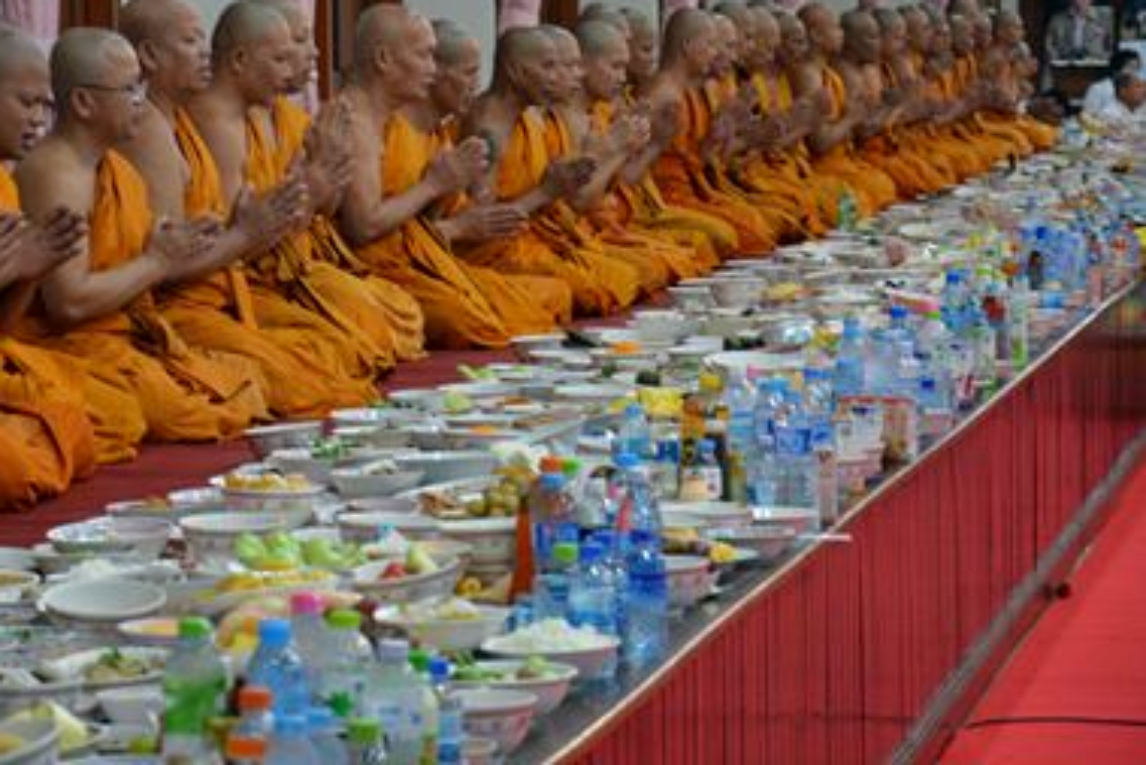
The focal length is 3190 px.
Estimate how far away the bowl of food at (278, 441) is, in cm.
587.1
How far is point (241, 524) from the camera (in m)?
4.340
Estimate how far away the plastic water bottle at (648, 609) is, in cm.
384.6
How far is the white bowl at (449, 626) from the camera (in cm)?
362.1
